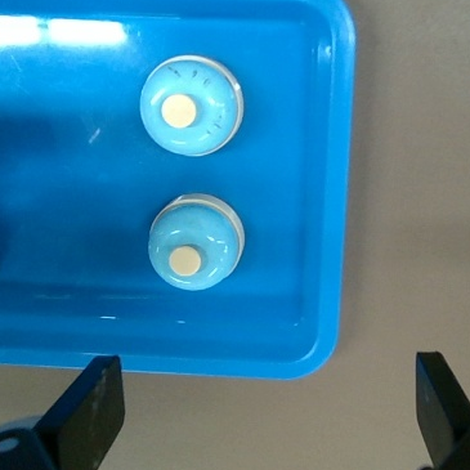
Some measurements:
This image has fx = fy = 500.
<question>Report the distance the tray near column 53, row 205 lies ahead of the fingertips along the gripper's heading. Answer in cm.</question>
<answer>Approximately 19.1 centimeters.</answer>
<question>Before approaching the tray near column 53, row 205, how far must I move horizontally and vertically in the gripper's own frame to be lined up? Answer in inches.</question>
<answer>6.4 inches left, 0.8 inches up.</answer>
